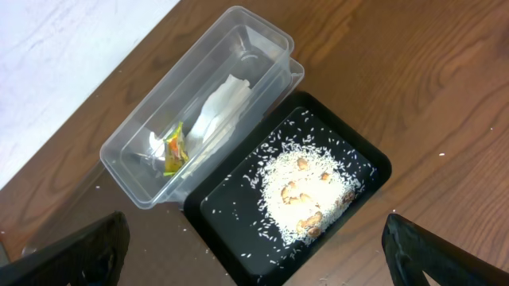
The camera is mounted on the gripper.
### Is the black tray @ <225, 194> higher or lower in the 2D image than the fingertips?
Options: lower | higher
higher

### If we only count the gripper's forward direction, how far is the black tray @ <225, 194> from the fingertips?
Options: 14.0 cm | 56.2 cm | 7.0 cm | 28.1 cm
28.1 cm

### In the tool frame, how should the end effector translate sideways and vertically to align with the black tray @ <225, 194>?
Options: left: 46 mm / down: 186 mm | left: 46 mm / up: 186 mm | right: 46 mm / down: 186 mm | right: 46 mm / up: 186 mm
left: 46 mm / down: 186 mm

